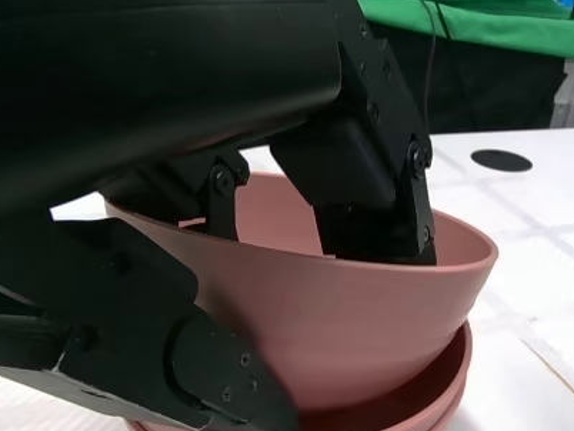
1. Looking at this photo, is the surface at <544, 428> farther from the camera than the surface at <266, 257>? (Y/N)
Y
2. Looking at this photo, is the surface at <316, 40> farther from the camera than the surface at <400, 164>? (Y/N)
N
3. Looking at this photo, is the surface at <246, 397> farther from the camera than the surface at <254, 209>? (Y/N)
N
4. At what distance from the camera does the surface at <263, 52> appear (cm)?
About 7.7 cm
5. Roughly how far is the surface at <544, 428> from the surface at <254, 209> in the actual scene (cm)?
About 15.5 cm
6. Find the real distance, not the image one, between the surface at <316, 40> and the surface at <266, 257>. In cm, please.
About 4.9 cm
7. Can you estimate how far the surface at <400, 164> is from the surface at <246, 397> (cm)?
About 6.0 cm
